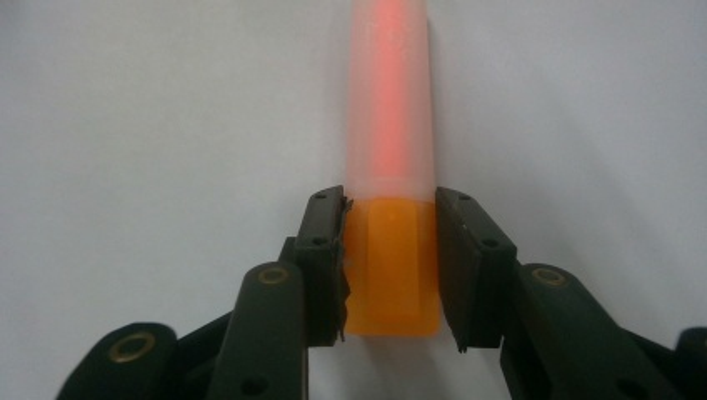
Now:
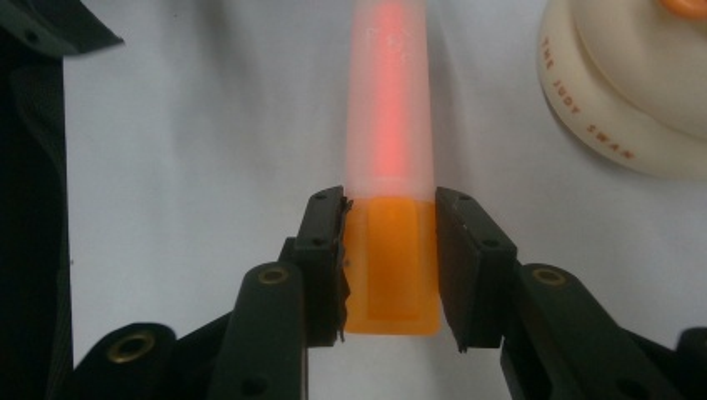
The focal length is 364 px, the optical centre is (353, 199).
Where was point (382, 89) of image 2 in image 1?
moved
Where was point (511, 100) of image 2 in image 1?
out of view
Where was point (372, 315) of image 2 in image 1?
moved
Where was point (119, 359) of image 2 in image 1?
on the gripper
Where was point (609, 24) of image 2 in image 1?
out of view
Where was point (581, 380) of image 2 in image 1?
on the gripper
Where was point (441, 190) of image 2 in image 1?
on the gripper
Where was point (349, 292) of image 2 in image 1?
moved
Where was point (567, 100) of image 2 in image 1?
out of view
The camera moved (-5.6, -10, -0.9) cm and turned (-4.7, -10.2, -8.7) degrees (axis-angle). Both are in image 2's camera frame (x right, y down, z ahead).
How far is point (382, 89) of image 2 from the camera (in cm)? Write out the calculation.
Match in image 1: it moved, so can't triangulate
Estimated depth ≈ 9.4 cm
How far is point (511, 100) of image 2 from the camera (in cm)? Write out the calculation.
Match in image 1: out of view, so can't triangulate
Estimated depth ≈ 15.4 cm
